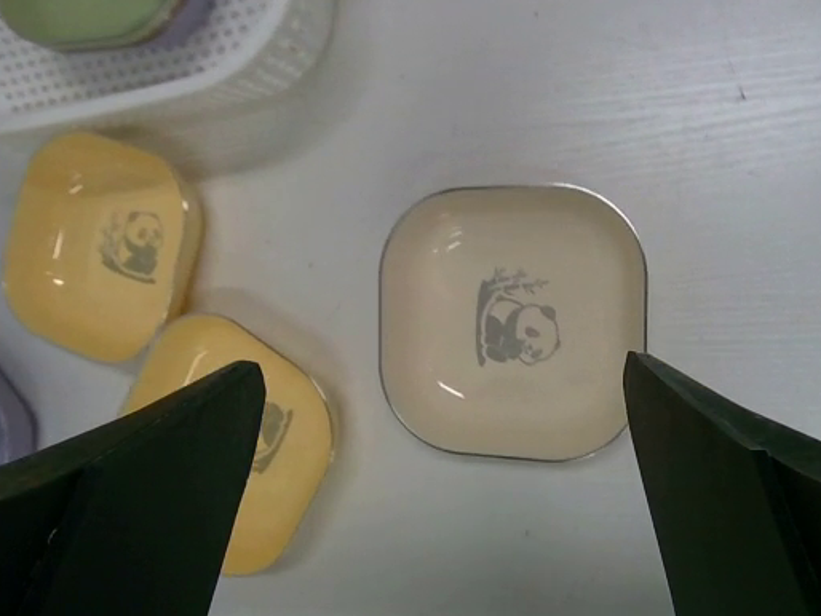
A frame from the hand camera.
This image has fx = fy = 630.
> Between the yellow plate seen at [101, 251] and the image centre, which has the smaller pixel x-coordinate, the centre or the object?
the object
> Where would you grab the yellow plate seen at [101, 251], its left or right side, to pull it out toward the nearest side edge of the image?
left
